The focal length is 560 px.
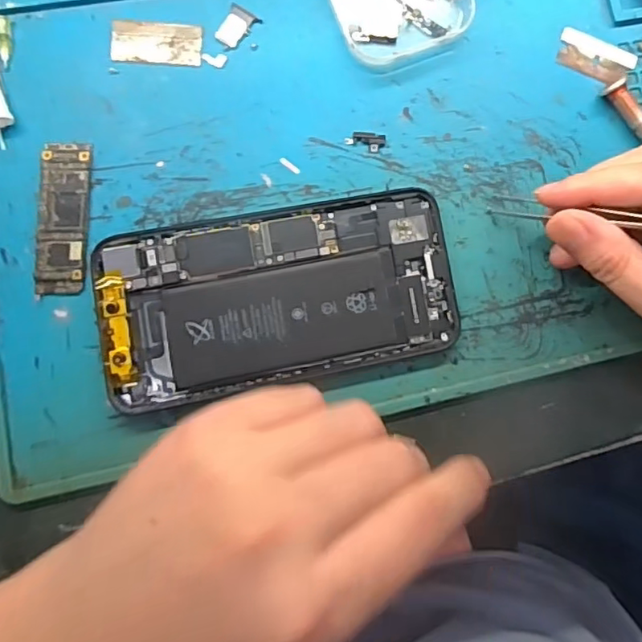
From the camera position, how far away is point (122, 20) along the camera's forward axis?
251 millimetres

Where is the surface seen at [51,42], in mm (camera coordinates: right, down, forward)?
(-118, -126, 252)

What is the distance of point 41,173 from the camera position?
25.2cm

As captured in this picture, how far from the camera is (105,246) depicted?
250 millimetres

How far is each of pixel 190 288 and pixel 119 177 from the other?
5.9 cm

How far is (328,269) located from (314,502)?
107mm

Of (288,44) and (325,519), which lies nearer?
(325,519)

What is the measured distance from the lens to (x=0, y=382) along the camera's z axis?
0.260m

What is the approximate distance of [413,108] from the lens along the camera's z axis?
0.820ft

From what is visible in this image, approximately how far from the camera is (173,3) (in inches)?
9.85

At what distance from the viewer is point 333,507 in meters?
0.171

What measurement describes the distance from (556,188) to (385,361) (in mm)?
105

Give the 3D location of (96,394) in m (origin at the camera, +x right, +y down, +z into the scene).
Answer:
(-0.091, 0.027, 0.262)

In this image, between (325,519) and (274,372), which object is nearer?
(325,519)

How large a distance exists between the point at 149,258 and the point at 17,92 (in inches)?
3.64

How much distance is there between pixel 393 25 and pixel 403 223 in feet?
0.312

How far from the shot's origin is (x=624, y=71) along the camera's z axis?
9.52 inches

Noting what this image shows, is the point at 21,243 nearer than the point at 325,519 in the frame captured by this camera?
No

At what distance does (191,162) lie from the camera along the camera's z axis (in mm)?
254

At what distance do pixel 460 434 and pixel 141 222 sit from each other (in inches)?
6.66

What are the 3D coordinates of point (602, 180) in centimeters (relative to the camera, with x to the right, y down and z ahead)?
(11.2, -5.6, 20.1)
